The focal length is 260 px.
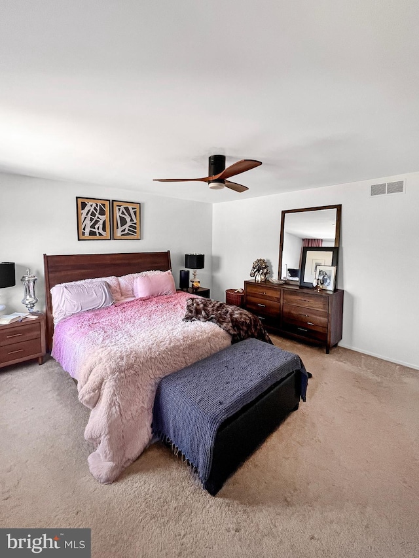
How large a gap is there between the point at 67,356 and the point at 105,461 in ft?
3.92

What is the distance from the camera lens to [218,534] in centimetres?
137

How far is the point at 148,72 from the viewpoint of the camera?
126 cm

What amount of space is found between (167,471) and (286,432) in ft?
3.20

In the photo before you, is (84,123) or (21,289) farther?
(21,289)

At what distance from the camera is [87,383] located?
1881 mm

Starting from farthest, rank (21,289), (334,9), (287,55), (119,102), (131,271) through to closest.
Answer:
(131,271) → (21,289) → (119,102) → (287,55) → (334,9)

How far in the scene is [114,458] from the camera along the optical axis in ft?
5.53

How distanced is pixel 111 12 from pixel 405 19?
1075mm

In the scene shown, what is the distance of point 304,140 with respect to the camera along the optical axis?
81.7 inches

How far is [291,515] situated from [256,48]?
7.76 ft

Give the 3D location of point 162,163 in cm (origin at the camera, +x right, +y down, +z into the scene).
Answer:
(-50, -123, 274)

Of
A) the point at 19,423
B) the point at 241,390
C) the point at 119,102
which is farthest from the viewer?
the point at 19,423

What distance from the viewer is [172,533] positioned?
4.48 ft

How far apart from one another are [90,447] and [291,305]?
116 inches

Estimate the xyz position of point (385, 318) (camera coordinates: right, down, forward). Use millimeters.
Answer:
(2275, 507, 3342)

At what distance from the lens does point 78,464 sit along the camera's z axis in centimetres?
177

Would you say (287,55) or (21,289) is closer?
(287,55)

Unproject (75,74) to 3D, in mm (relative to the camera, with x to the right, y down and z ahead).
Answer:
(-662, -1013, 1281)

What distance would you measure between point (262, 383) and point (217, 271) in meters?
3.80

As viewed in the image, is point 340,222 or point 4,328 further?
point 340,222

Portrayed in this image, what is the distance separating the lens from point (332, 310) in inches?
135

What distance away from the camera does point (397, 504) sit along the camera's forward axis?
1532mm
